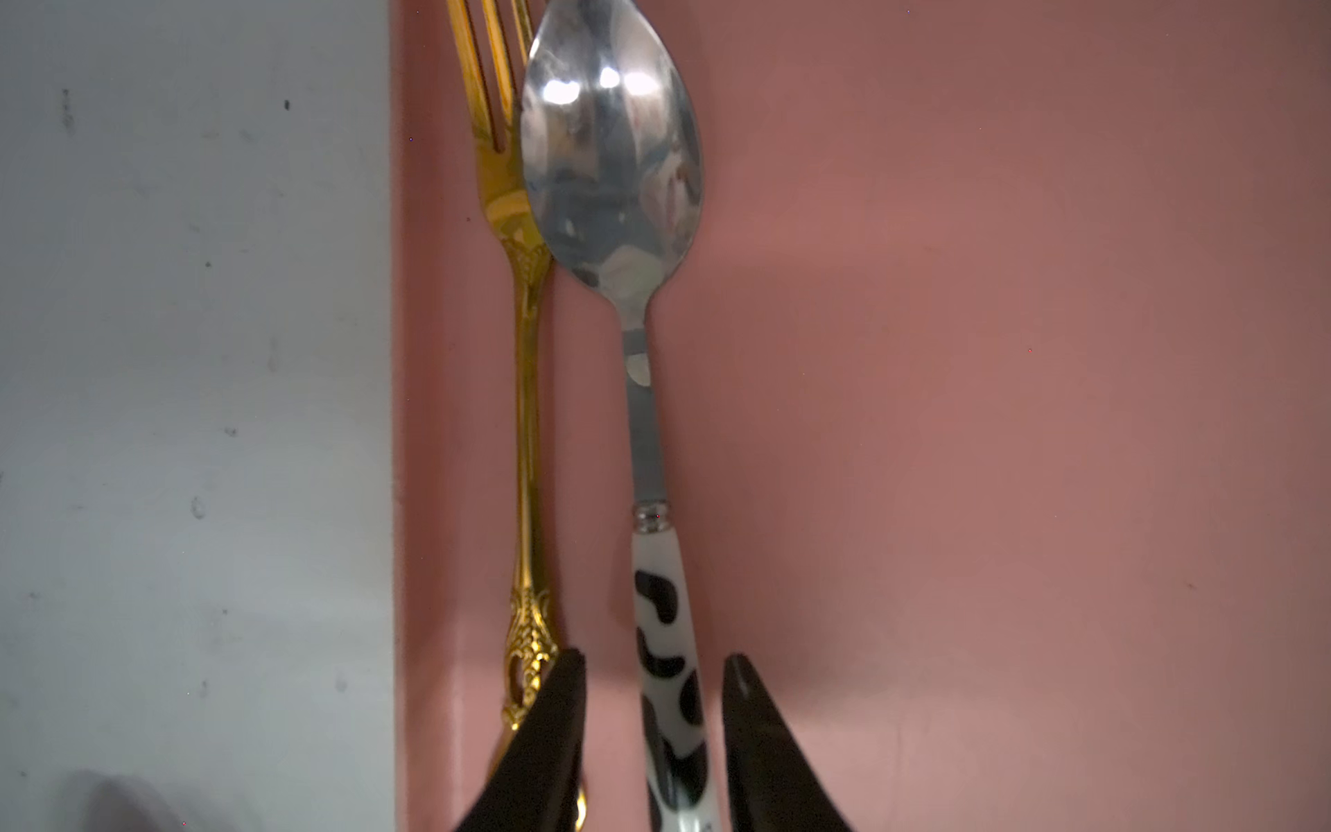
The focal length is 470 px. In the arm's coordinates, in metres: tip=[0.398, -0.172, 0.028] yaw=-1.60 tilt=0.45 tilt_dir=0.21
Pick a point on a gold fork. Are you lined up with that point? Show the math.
Gold fork: at (534, 645)
Where the gripper would land: (659, 667)
Gap right in the image ≈ -0.031 m
Gap up in the image ≈ -0.003 m
Image right, in the arm's axes = (cos(yaw), sin(yaw)) = (cos(-1.60), sin(-1.60)) = (-0.029, -1.000)
Image up, in the arm's axes = (-sin(yaw), cos(yaw)) = (1.000, -0.029)
Move = gap right × image right + gap up × image up = -0.031 × (-0.029, -1.000) + (-0.003) × (1.000, -0.029) = (-0.002, 0.031) m
Goal = tip + move = (0.398, -0.172) + (-0.002, 0.031) = (0.396, -0.141) m
Length of the move = √((-0.002)² + 0.031²) = 0.031 m
Lined up (within 0.02 m)? 0.031 ≥ 0.02, so no
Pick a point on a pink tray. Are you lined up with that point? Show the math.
Pink tray: at (991, 319)
Where the gripper would land: (659, 667)
Gap right in the image ≈ 0.068 m
Gap up in the image ≈ 0.067 m
Image right, in the arm's axes = (cos(yaw), sin(yaw)) = (cos(-1.60), sin(-1.60)) = (-0.029, -1.000)
Image up, in the arm's axes = (-sin(yaw), cos(yaw)) = (1.000, -0.029)
Move = gap right × image right + gap up × image up = 0.068 × (-0.029, -1.000) + 0.067 × (1.000, -0.029) = (0.065, -0.070) m
Goal = tip + move = (0.398, -0.172) + (0.065, -0.070) = (0.463, -0.242) m
Length of the move = √(0.065² + (-0.070)²) = 0.096 m
Lined up (within 0.02 m)? 0.096 ≥ 0.02, so no
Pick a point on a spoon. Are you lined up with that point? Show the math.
Spoon: at (612, 160)
Where the gripper would land: (659, 667)
Gap right in the image ≈ -0.009 m
Gap up in the image ≈ 0.097 m
Image right, in the arm's axes = (cos(yaw), sin(yaw)) = (cos(-1.60), sin(-1.60)) = (-0.029, -1.000)
Image up, in the arm's axes = (-sin(yaw), cos(yaw)) = (1.000, -0.029)
Move = gap right × image right + gap up × image up = -0.009 × (-0.029, -1.000) + 0.097 × (1.000, -0.029) = (0.097, 0.006) m
Goal = tip + move = (0.398, -0.172) + (0.097, 0.006) = (0.495, -0.166) m
Length of the move = √(0.097² + 0.006²) = 0.097 m
Lined up (within 0.02 m)? 0.097 ≥ 0.02, so no
